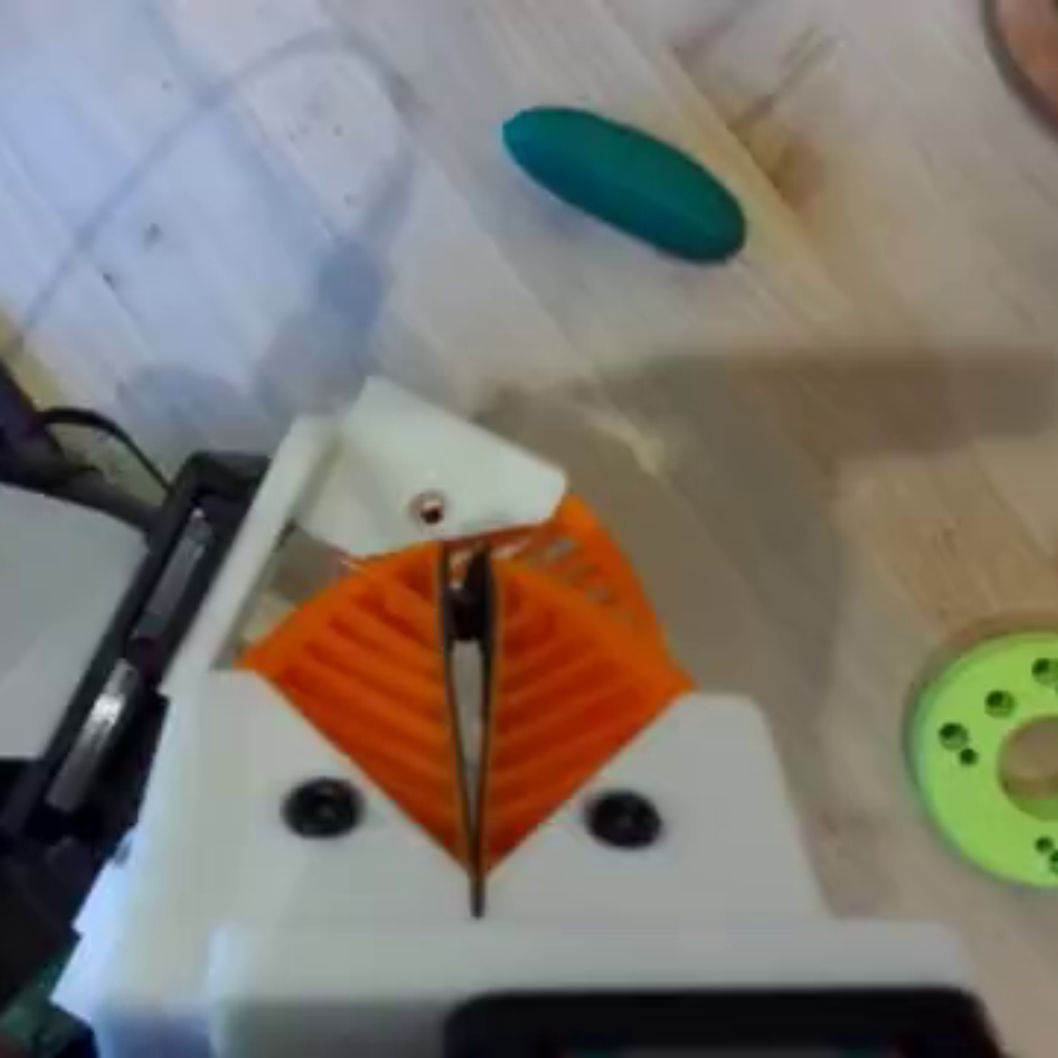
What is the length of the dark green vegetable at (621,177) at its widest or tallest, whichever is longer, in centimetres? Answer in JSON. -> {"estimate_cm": 9.4}
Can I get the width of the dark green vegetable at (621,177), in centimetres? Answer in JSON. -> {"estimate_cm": 3.4}
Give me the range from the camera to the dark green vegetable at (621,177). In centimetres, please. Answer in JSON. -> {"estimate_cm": 36.6}
